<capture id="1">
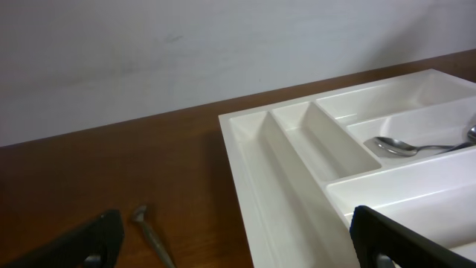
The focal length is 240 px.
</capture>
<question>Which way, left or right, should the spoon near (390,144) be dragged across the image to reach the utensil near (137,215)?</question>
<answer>left</answer>
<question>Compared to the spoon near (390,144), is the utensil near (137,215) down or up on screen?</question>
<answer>down</answer>
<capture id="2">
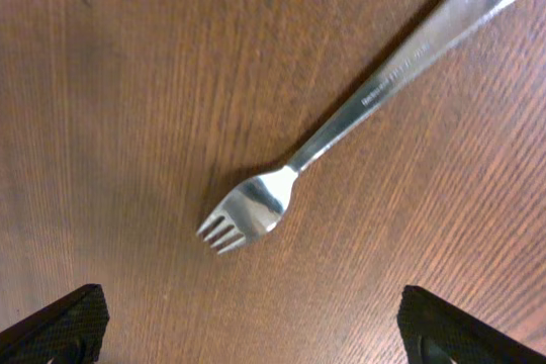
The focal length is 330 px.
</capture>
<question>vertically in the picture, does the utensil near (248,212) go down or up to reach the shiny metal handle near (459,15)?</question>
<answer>up</answer>
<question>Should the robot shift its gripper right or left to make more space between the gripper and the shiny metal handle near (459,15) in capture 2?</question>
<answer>left</answer>
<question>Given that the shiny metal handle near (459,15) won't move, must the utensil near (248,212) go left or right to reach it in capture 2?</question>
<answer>right</answer>
